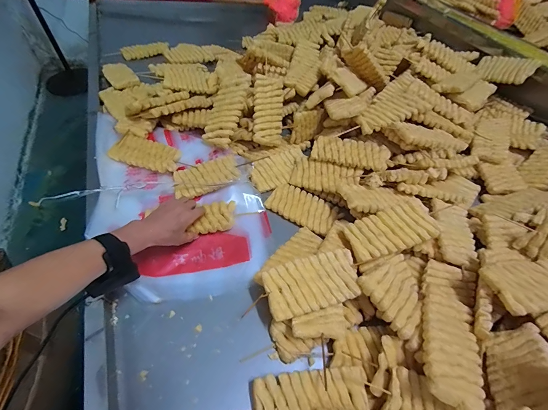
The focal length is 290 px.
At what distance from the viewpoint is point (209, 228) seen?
1.816 ft

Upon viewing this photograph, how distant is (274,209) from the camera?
0.614 metres

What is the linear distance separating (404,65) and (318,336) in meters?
0.800

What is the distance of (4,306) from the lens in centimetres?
27.8

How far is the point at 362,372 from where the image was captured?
402 mm

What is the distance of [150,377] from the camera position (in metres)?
0.416

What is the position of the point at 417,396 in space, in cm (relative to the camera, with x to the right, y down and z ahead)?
(18.3, 24.4, 36.4)

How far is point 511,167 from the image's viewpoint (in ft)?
2.208

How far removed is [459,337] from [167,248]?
485mm

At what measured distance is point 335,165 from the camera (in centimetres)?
63.3

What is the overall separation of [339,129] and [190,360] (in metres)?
0.562

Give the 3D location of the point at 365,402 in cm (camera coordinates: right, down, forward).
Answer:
(11.9, 25.9, 37.4)

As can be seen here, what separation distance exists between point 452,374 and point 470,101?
655mm

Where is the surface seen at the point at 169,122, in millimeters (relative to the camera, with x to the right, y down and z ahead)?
(-276, -218, 753)

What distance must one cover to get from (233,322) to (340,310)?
0.572 feet

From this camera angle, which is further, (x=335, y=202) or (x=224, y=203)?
(x=335, y=202)

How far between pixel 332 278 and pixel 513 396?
25.7 centimetres

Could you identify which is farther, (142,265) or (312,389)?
(142,265)

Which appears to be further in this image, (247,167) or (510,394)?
(247,167)

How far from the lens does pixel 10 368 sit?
2.460ft

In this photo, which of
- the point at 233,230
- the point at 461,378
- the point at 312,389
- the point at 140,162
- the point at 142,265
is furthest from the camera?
the point at 140,162

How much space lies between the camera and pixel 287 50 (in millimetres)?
885

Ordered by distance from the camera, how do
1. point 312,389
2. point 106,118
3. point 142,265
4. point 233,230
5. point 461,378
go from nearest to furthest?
point 461,378
point 312,389
point 142,265
point 233,230
point 106,118
